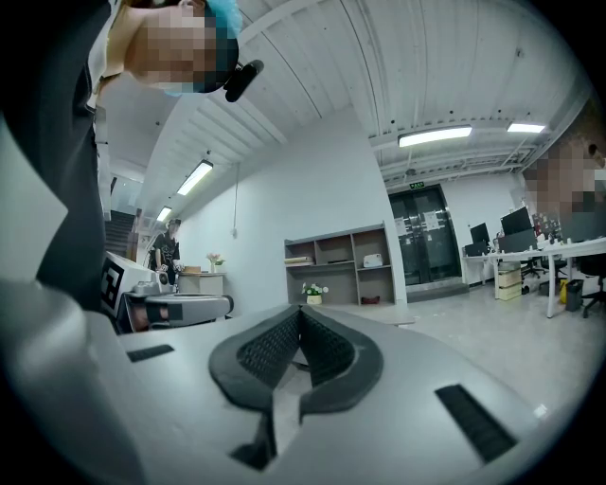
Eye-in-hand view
[request] Compute the depth of the door seen at (420, 237) in camera coordinates. In meters, please. Roughly is fine. If it isn't there, say 'missing'.
[reply] 3.0
[request] How far back from the lens is the green sign (meters)? Roughly is fine. If it isn't there, say 'missing'.
[reply] 2.6
